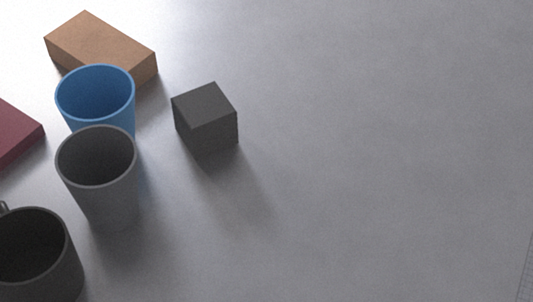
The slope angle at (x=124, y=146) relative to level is 83 deg.
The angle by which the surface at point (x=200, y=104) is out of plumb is 90 deg.
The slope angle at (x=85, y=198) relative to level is 83 deg.
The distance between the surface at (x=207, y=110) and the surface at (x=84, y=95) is 14.8 cm.
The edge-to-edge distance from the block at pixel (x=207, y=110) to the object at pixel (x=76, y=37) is 8.7 cm.
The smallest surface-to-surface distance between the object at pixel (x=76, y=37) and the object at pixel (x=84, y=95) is 3.0 cm.
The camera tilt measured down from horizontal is 51 deg.
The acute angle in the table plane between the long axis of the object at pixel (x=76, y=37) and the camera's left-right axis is 39 deg.
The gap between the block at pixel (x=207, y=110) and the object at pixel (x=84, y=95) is 4.2 cm.
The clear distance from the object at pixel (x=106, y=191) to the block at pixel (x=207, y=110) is 7.5 cm.
